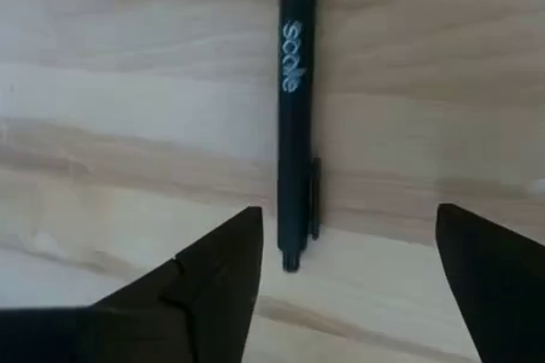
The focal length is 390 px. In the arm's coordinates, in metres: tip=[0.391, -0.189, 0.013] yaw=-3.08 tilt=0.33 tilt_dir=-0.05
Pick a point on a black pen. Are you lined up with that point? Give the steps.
Black pen: pixel (297, 87)
Going straight down, the gripper lands at: (360, 192)
Gap right in the picture ≈ -0.018 m
Gap up in the picture ≈ 0.034 m
Picture right, in the arm's axes = (cos(yaw), sin(yaw)) = (cos(-3.08), sin(-3.08)) = (-0.998, -0.062)
Picture up, in the arm's axes = (-sin(yaw), cos(yaw)) = (0.062, -0.998)
Move = gap right * picture right + gap up * picture up = -0.018 * (-0.998, -0.062) + 0.034 * (0.062, -0.998) = (0.020, -0.033) m
New position = tip + move = (0.391, -0.189) + (0.020, -0.033) = (0.411, -0.222) m
Length of the move = sqrt(0.020^2 + (-0.033)^2) = 0.039 m
Lined up (within 0.02 m)? 0.039 >= 0.02, so no
